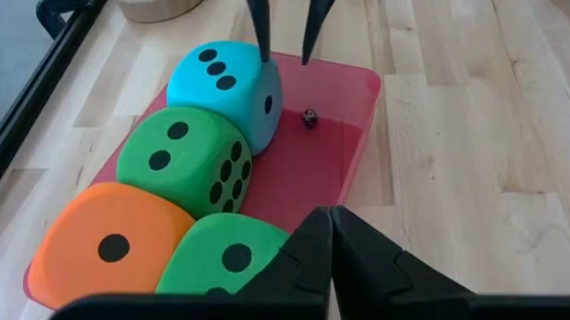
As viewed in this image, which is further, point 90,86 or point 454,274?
point 90,86

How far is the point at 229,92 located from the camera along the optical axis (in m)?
0.285

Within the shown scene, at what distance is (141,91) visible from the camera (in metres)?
0.424

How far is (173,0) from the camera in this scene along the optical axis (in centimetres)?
48.1

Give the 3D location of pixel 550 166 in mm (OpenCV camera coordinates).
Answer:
(228, 5, 294)

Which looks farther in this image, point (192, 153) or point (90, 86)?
point (90, 86)

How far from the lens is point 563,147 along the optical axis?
0.989 ft

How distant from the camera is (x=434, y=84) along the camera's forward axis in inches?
14.25

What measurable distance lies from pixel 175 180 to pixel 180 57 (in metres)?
0.251

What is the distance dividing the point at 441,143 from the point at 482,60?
121 millimetres

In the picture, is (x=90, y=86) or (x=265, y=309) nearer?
(x=265, y=309)

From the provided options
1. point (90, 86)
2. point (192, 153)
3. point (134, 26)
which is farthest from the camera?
point (134, 26)

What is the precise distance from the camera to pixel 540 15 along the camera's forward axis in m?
0.392

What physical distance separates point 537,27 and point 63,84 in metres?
0.569

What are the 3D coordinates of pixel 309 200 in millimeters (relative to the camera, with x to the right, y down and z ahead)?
(22, 35, 311)

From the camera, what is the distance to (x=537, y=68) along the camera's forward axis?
35.2 cm

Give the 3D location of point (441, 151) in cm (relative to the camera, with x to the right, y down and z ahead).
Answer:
(14.3, -0.7, 31.9)

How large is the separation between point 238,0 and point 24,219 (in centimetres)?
36.7

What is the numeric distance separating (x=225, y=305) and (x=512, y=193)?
1.045 feet

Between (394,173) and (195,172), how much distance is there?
17.2cm

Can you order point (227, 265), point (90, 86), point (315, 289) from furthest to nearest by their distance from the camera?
point (90, 86)
point (227, 265)
point (315, 289)

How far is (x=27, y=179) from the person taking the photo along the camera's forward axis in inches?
14.85

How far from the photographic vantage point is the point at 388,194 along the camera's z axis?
0.305 meters
